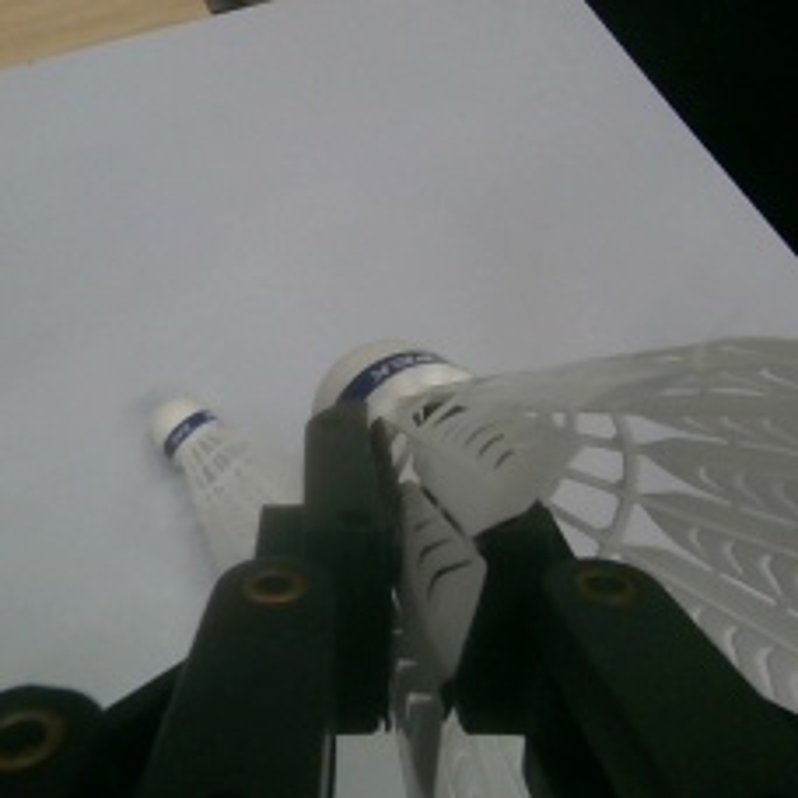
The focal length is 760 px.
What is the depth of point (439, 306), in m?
0.404
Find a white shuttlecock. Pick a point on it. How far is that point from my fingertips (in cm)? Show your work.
Where the fingertips would meet: at (387, 471), depth ≈ 11.4 cm
White shuttlecock: at (243, 477), depth ≈ 28.3 cm
Ahead = object depth - fingertip depth = 28.3 - 11.4 = 16.9 cm
Right of the fingertips ≈ -3.9 cm
Down from the fingertips ≈ 1.4 cm
Total distance = √(ahead² + right² + down²) = √(16.9² + (-3.9)² + 1.4²) = 17.4 cm
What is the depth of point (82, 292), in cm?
33.4
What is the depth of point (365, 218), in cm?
40.6
